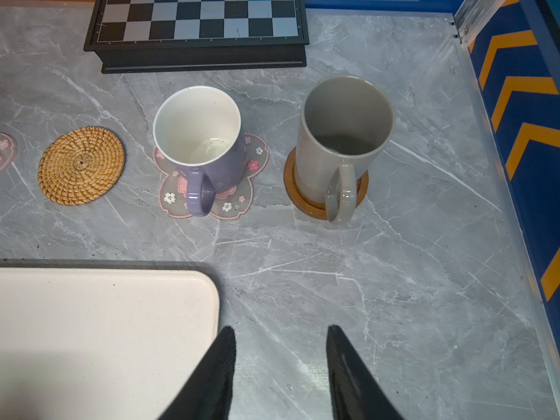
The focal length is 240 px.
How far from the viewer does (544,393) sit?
0.251 meters

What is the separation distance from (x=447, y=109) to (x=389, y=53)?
125 mm

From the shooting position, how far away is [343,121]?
10.09 inches

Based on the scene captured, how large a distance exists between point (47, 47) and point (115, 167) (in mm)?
254

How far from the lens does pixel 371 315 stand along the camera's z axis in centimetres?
26.9

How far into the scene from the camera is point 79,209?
0.977 ft

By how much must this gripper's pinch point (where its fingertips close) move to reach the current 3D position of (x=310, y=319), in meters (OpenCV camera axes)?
(0.035, 0.067, 0.171)

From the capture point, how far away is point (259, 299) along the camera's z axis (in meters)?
0.272

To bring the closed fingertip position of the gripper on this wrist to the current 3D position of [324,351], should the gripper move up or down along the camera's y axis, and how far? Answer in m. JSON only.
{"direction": "down", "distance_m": 0.095}

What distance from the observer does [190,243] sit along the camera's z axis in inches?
11.35

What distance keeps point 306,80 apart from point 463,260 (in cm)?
31.5

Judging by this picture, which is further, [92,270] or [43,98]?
[43,98]

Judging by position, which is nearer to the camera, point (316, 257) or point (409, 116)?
point (316, 257)

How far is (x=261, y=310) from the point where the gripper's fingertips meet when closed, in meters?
0.184

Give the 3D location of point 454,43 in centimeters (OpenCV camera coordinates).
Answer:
(29.2, -26.1, 38.7)

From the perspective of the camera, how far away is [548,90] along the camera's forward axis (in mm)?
314

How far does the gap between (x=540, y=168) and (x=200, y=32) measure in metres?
0.512

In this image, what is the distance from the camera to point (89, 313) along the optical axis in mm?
263

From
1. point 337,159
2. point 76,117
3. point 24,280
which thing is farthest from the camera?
point 76,117

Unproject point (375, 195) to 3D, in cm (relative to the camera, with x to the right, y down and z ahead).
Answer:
(12.5, -1.8, 30.9)

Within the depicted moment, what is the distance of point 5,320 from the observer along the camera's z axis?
0.260m

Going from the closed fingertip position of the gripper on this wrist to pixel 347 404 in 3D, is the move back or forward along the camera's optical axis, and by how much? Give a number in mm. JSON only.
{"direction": "back", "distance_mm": 25}

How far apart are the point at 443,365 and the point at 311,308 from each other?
0.149 m

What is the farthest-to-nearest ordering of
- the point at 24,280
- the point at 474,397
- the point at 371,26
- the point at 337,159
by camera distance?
1. the point at 371,26
2. the point at 24,280
3. the point at 474,397
4. the point at 337,159

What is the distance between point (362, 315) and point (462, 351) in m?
0.112

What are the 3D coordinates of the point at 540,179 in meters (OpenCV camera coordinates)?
(0.362, -0.040, 0.325)

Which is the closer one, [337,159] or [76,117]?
[337,159]
